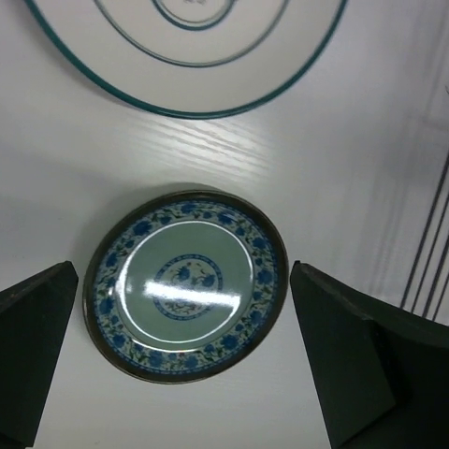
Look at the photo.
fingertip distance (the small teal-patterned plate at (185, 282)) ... 4.9 inches
